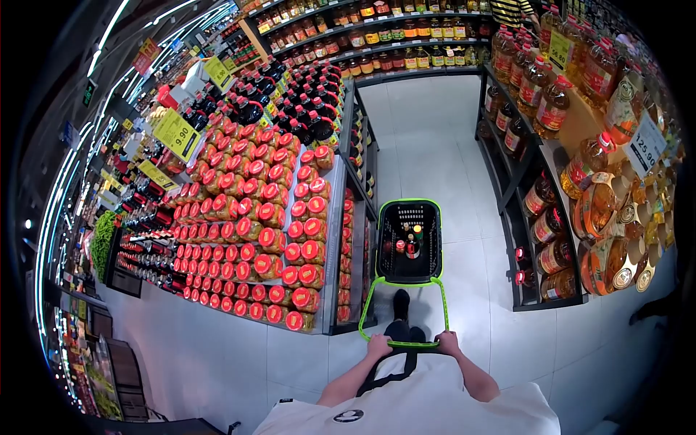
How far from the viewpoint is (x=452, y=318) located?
54.82 inches

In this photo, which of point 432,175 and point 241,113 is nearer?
point 241,113

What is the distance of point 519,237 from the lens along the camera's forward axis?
1.200 m

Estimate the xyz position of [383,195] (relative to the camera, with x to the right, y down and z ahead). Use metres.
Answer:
(0.263, -0.160, 1.958)

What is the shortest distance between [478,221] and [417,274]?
0.659 metres

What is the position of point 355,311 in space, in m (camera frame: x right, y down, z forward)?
(0.009, 0.530, 1.123)

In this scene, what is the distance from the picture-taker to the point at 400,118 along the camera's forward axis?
235.7cm

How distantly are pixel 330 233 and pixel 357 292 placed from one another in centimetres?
47.5

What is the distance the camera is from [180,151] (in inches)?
25.07

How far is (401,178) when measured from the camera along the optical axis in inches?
79.10

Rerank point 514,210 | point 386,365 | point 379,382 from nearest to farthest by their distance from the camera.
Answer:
point 379,382 → point 386,365 → point 514,210

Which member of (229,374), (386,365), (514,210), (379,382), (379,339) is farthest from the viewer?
(229,374)

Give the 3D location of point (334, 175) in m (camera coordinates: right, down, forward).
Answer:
(-0.084, -0.173, 0.982)

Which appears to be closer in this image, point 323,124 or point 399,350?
point 399,350

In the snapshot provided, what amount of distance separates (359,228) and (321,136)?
58.3cm

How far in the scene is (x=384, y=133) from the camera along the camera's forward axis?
7.581ft

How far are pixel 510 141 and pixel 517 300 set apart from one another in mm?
1093

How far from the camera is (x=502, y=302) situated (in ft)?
4.128

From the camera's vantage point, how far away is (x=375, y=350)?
2.040 feet

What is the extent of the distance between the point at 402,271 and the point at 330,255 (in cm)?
86.2

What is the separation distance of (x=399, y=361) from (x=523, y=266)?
1.196 metres

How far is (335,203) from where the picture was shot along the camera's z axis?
36.19 inches

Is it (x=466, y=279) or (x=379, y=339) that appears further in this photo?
(x=466, y=279)
